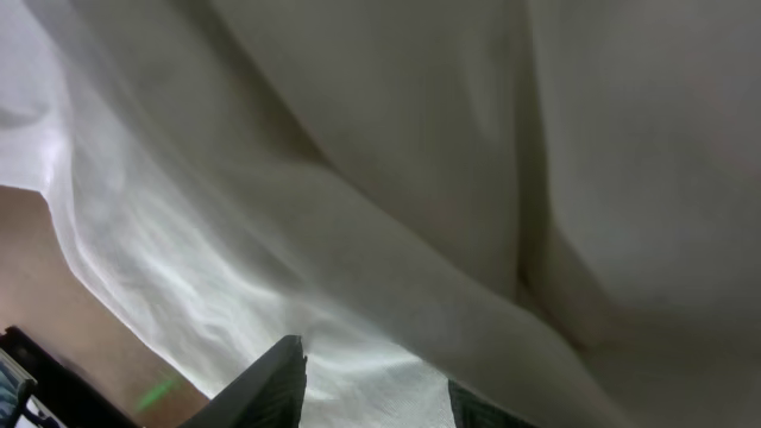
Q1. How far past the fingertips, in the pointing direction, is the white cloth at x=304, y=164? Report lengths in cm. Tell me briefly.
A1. Looks like 3.3 centimeters.

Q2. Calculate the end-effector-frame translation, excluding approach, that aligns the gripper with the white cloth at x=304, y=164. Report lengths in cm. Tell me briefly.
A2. Approximately 2.0 centimeters to the left and 3.8 centimeters up.

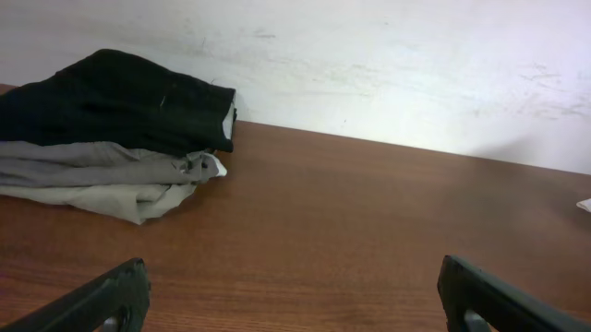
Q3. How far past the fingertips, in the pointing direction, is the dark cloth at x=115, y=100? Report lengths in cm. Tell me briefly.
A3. Looks like 31.0 centimeters.

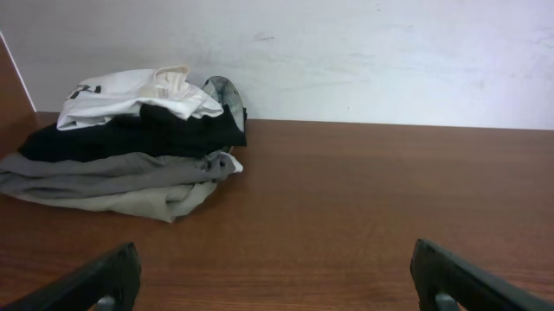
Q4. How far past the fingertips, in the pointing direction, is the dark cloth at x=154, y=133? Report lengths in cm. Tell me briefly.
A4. Looks like 26.4 centimeters.

